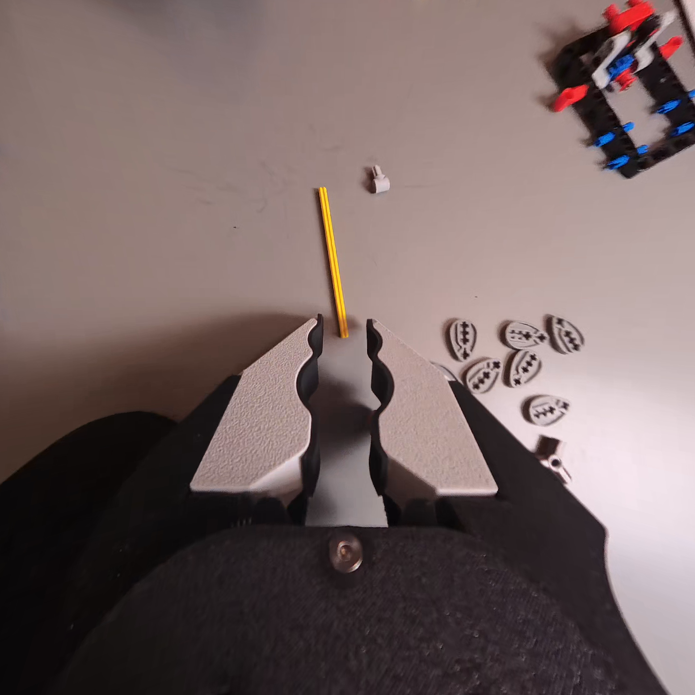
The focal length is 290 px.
Q: Need to know the nearer one: the point at (657, 156) or the point at (91, 522).
A: Going with the point at (91, 522).
Q: Please verify whether the lens is less than 70 millimeters from the point at (334, 173). (yes/no)
A: No
Q: How far away does the point at (671, 291) sit from the point where this was shot?
A: That's 169 millimeters.
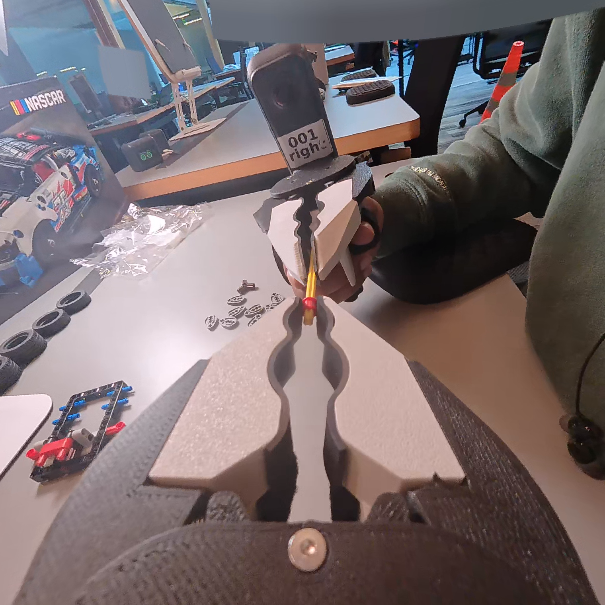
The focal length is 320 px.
Q: Need to know the nearer one: the point at (345, 61) or the point at (571, 557).
A: Going with the point at (571, 557).
Q: Please verify whether the lens is less than 200 millimeters from the point at (18, 384). (yes/no)
A: No
Q: How far away does the point at (405, 151) sit from the point where this was shot?
A: That's 701 millimeters.
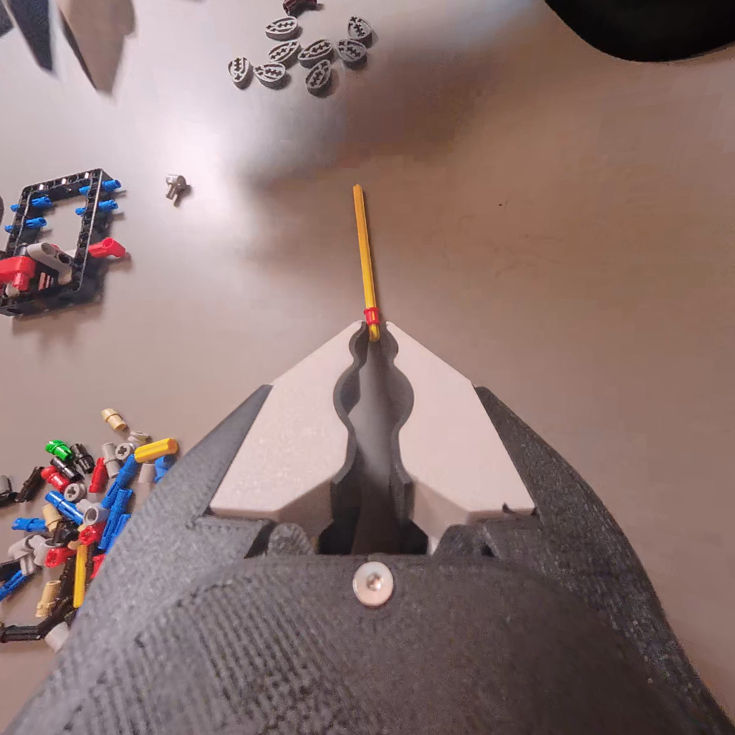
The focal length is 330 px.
Q: Need to know the nearer one: the point at (533, 266) or the point at (684, 536).
A: Going with the point at (684, 536).
Q: Please verify whether the lens is less than 100 millimeters from the point at (72, 196). (yes/no)
A: No
Q: How far away does the point at (333, 483) sit from the point where this was shot?
A: That's 70 millimeters.
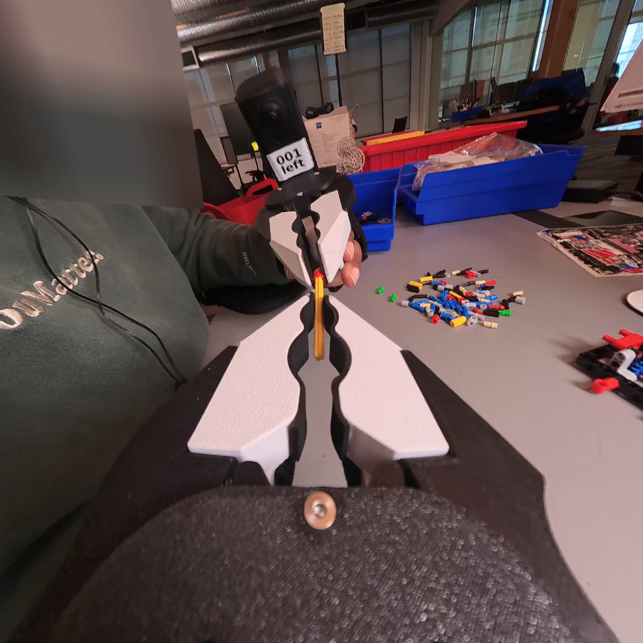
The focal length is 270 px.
Q: Need to know the nearer one: the point at (593, 63) or the point at (0, 387).
A: Going with the point at (0, 387).
Q: Please verify whether the lens is less than 100 millimeters from the point at (86, 216). (yes/no)
A: No
Q: How far away does the point at (30, 393) sit from the point where this was shot?
A: That's 155 millimeters.
